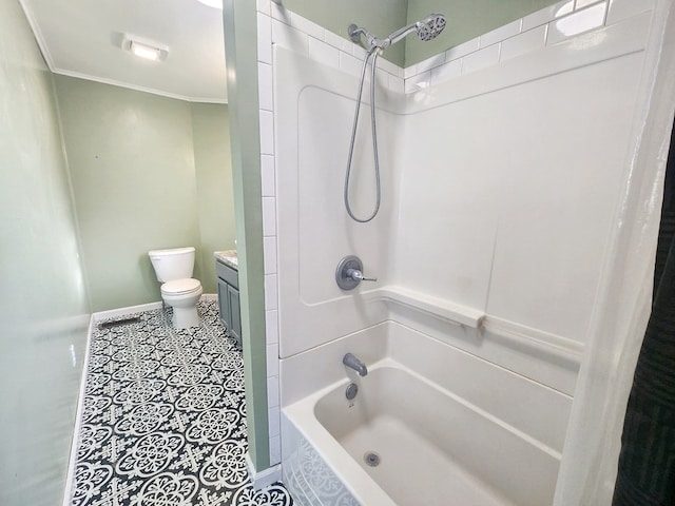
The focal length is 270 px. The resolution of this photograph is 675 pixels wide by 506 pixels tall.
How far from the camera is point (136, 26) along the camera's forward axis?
1.71m

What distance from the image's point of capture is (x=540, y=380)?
41.9 inches

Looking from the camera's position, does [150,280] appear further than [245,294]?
Yes

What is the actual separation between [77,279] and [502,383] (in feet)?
10.1

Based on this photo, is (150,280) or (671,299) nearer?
(671,299)

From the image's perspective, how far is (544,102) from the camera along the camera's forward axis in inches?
38.0

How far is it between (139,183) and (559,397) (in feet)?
12.0

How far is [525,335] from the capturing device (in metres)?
1.08

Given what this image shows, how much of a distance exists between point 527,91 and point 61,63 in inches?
133

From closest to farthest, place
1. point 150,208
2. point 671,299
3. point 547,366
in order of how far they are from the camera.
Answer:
point 671,299
point 547,366
point 150,208

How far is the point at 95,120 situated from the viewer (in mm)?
2527

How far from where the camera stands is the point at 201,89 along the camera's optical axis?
2721mm

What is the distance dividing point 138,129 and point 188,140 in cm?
45

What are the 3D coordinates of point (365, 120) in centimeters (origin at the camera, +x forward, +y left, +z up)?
(126, -13, 62)

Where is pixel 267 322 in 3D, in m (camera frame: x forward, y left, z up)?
(1.13, 0.30, -0.29)

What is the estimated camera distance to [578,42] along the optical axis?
875 millimetres

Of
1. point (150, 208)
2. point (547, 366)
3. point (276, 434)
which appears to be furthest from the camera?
point (150, 208)

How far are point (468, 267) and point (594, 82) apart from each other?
2.47 feet

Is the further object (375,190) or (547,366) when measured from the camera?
(375,190)

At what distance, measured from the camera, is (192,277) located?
3.24m

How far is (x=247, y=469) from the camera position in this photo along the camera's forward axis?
1.34m

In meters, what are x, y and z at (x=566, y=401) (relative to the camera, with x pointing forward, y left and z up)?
(1.00, -0.86, -0.55)

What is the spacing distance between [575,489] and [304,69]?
1350 millimetres
